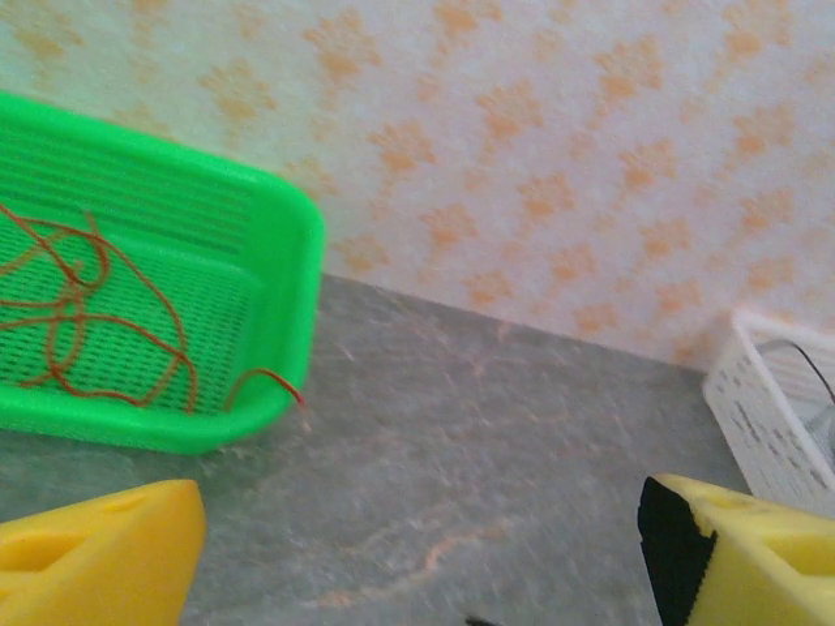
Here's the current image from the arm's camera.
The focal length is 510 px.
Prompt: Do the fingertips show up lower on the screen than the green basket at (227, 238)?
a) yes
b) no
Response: a)

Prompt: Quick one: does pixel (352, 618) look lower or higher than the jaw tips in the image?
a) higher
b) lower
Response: b)

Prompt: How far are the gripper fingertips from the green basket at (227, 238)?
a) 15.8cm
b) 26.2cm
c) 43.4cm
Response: c)

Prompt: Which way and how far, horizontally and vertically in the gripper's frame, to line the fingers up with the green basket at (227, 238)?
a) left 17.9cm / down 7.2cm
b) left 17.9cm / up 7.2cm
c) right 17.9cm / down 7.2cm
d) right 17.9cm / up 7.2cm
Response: a)

